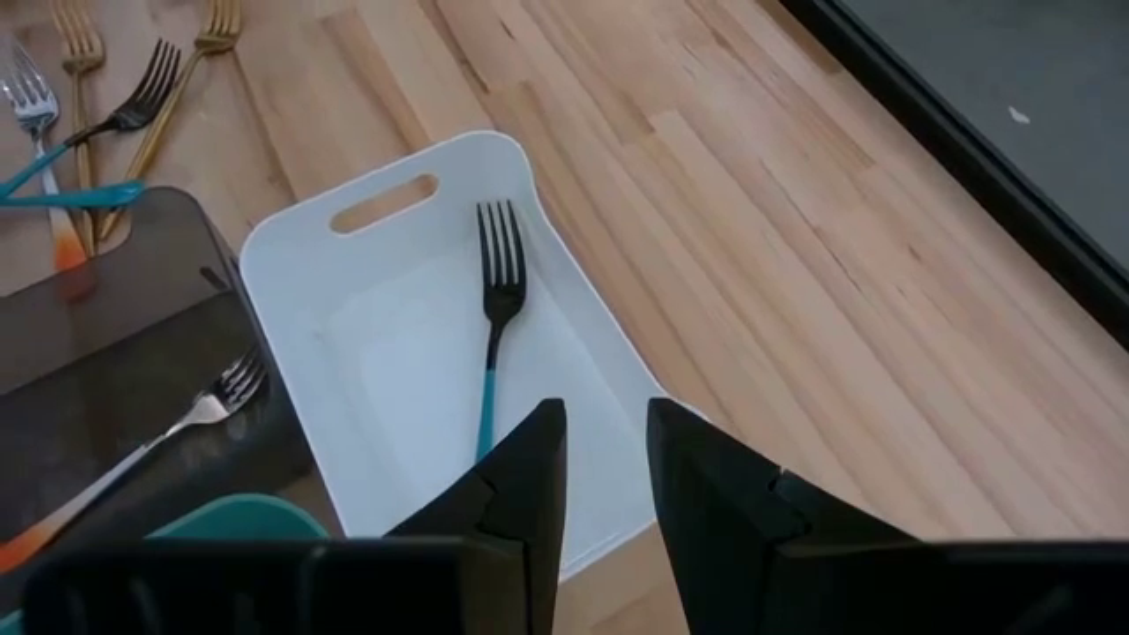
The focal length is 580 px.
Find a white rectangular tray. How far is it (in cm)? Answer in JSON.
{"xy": [583, 381], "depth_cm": 31.4}
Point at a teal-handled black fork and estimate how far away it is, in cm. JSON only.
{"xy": [491, 316], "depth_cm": 31.9}
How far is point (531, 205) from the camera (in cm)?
31.3
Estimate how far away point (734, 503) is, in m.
0.069
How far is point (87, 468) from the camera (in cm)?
28.9
